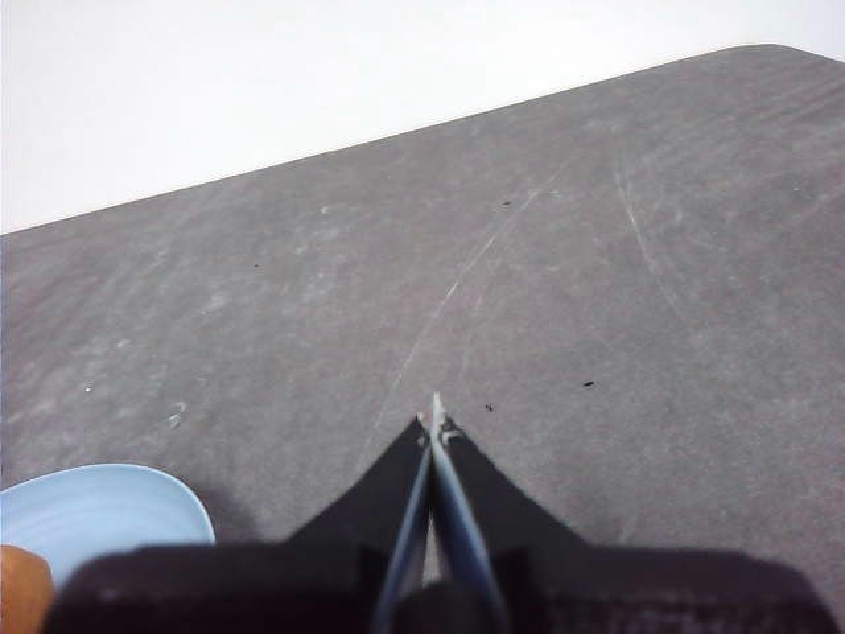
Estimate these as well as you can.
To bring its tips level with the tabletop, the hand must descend 12 cm.
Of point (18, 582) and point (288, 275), point (18, 582) is higher.
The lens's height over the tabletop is 22 cm.
